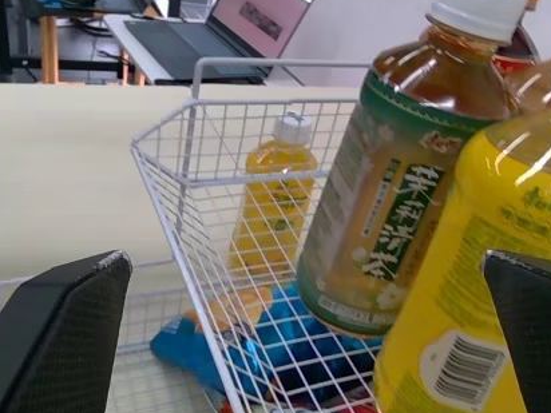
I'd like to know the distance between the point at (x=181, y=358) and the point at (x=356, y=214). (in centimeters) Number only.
18

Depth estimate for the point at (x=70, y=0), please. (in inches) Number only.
63

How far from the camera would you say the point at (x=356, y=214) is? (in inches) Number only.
8

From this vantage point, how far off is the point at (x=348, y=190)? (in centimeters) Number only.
21

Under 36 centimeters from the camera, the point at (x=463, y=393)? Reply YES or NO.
YES

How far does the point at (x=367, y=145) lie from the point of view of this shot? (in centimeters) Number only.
20

